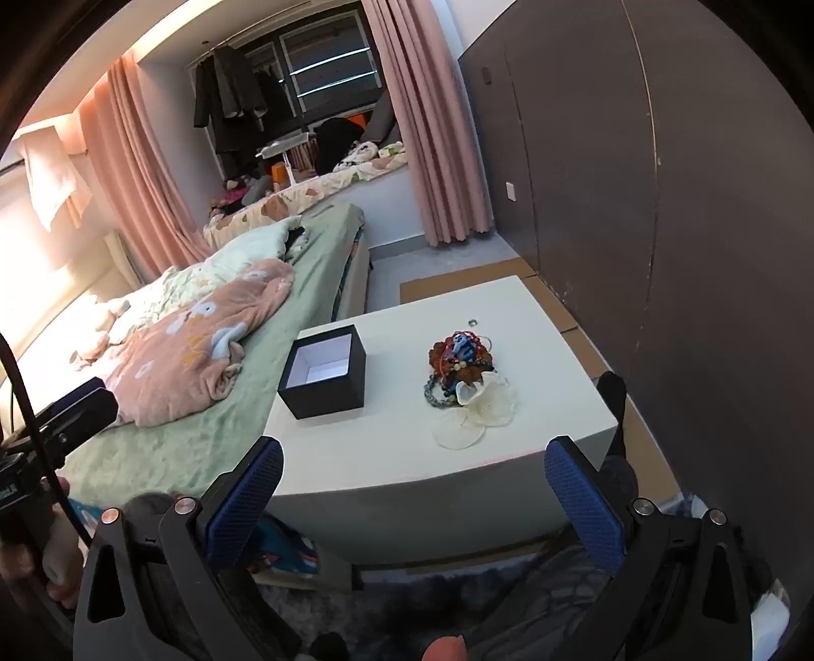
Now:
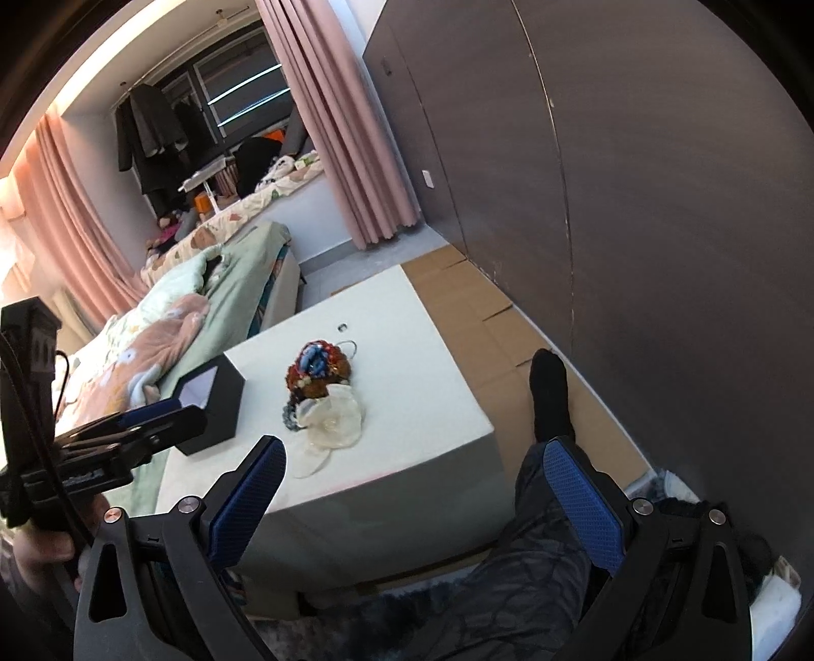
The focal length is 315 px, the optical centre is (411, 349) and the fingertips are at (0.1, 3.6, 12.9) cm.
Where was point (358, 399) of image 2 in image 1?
[511, 387]
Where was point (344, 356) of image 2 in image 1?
[485, 349]
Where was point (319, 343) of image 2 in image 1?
[468, 334]
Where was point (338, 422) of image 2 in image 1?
[492, 405]
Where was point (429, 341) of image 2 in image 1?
[557, 347]
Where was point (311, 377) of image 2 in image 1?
[466, 362]
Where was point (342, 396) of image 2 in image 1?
[500, 383]
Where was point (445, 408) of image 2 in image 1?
[580, 403]
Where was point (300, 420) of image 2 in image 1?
[462, 399]
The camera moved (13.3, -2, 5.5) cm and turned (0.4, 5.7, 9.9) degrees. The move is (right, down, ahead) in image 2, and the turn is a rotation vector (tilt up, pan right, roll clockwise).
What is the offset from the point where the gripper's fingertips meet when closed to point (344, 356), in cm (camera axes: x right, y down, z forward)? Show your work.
In image 1: (485, 349)
Lens distortion: small
Without the rotation = (485, 349) rotated by (-0.4, -5.7, -9.9) degrees = (452, 341)
Shift in x = 452 - 344 = 108 px
Pixels from centre = 452 - 411 = 41 px
Depth = (focal length · move right - pixels from centre · move ahead) / shift = (315 · 13.3 - 41 · 5.5) / 108 = (4189.5 - 225.5) / 108 = 3964 / 108 = 36.7 cm
Right of the camera ≈ -8.0 cm
Down from the camera ≈ 0.8 cm
From the fingertips = (right, down, depth) - fingertips = (-8.0, 0.8, 36.7) - (0.1, 3.6, 12.9) = (-8.1, -2.8, 23.8) cm
Between the fingers? no
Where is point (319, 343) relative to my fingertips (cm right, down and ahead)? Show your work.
In image 1: (468, 334)
Lens distortion: small
Without the rotation = (468, 334) rotated by (-0.4, -5.7, -9.9) degrees = (433, 330)
Shift in x = 433 - 319 = 114 px
Pixels from centre = 433 - 411 = 22 px
Depth = (focal length · move right - pixels from centre · move ahead) / shift = (315 · 13.3 - 22 · 5.5) / 114 = (4189.5 - 121) / 114 = 4068.5 / 114 = 35.7 cm
Right of the camera ≈ -10.8 cm
Down from the camera ≈ -0.7 cm
From the fingertips = (right, down, depth) - fingertips = (-10.8, -0.7, 35.7) - (0.1, 3.6, 12.9) = (-10.9, -4.3, 22.8) cm
Between the fingers? no
